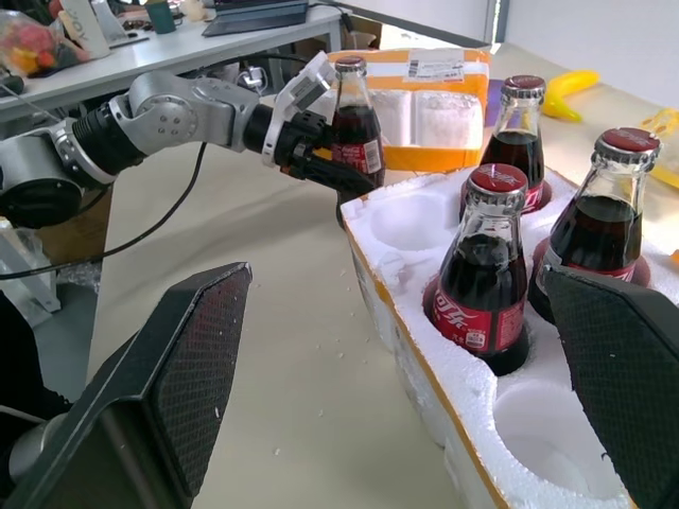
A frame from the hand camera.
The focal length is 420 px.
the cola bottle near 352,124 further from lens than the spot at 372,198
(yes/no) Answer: yes
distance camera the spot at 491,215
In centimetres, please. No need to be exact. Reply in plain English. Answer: From where the picture was taken, the spot at 491,215 is about 20 cm away.
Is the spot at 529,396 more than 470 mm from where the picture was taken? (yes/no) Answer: no
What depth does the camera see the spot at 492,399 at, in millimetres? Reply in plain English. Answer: From the viewpoint of this photo, the spot at 492,399 is 204 mm away.
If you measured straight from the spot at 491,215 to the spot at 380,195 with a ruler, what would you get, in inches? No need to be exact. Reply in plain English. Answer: distance from the spot at 491,215 to the spot at 380,195 is roughly 6 in
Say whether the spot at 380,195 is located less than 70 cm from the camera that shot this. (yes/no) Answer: yes
